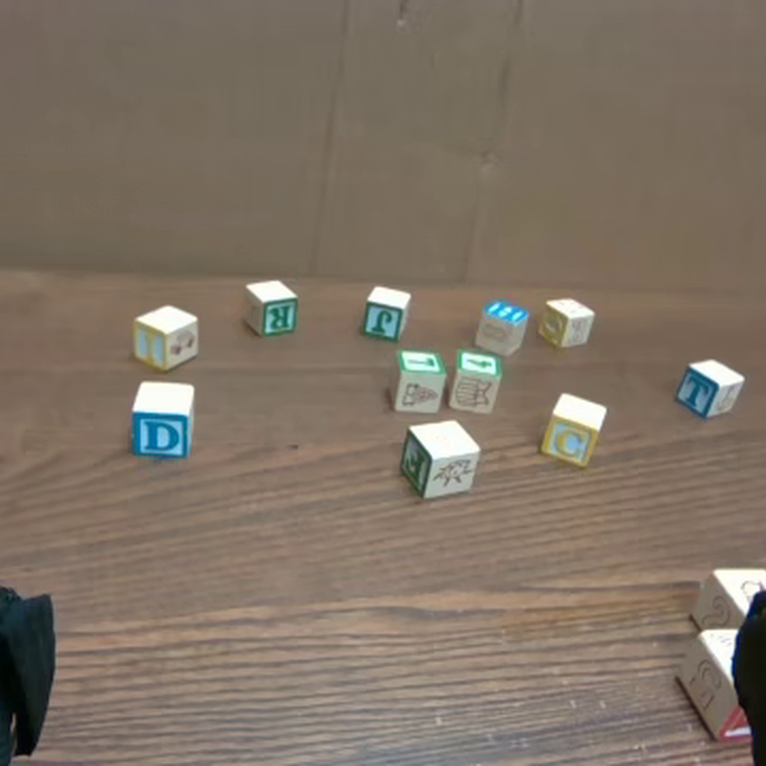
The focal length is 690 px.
Along the tool axis, the block at (439, 464) sits beyond the tool tip by 9.7 inches.
The cube at (164, 328) is located 15.0 inches from the end effector's fingertips.
To bring the tool in line with the block at (439, 464), nudge it right.
